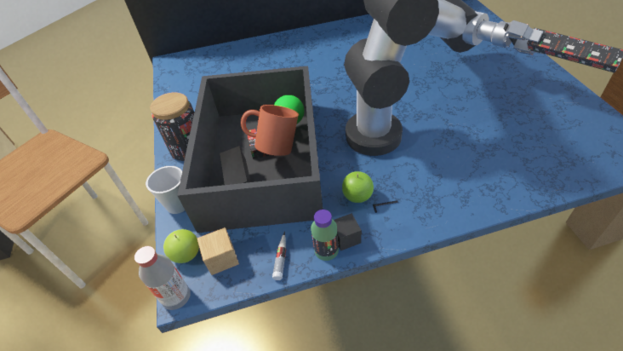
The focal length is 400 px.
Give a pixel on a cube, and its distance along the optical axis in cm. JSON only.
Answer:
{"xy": [217, 251], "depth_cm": 73.6}

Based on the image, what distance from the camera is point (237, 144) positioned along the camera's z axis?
100.2 cm

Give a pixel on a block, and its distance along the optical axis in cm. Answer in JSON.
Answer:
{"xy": [234, 167], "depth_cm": 84.1}

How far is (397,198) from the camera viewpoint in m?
0.848

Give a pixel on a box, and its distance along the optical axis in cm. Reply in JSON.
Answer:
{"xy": [578, 50], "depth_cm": 85.6}

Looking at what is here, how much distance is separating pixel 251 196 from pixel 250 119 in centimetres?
35.5

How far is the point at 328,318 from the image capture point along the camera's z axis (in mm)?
1641

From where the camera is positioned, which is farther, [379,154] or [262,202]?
[379,154]

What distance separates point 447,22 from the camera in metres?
0.887

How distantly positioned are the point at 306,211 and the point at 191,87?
1.979ft

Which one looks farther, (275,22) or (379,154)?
(275,22)

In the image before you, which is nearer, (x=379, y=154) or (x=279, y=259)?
(x=279, y=259)

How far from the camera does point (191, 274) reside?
2.529 ft

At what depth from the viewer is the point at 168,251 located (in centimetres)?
75.4

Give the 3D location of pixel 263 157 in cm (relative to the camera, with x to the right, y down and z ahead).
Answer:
(-11.3, -4.3, 96.4)

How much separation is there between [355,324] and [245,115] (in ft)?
3.542

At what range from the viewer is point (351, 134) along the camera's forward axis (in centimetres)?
94.5

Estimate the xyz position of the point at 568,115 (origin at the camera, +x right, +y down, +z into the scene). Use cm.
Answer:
(63.8, -14.9, 97.5)

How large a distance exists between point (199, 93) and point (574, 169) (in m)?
0.859

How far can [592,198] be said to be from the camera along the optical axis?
2.688ft

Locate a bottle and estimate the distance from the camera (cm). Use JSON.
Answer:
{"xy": [324, 236], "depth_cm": 70.7}
